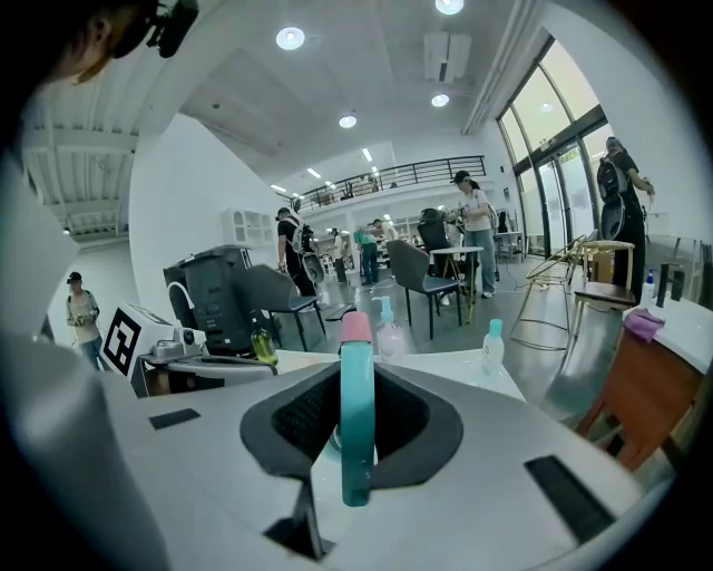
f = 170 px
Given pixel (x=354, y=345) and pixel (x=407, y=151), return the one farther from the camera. Pixel (x=407, y=151).
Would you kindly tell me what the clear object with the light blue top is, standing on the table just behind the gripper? It is a clear pump bottle with a light blue pump top.
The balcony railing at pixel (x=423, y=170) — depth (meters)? 4.72 m.
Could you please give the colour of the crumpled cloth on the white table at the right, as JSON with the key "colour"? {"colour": "purple"}
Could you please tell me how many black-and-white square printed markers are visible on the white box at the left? Just one
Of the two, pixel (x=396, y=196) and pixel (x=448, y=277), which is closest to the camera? Pixel (x=448, y=277).
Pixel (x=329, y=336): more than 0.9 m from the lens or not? Yep.
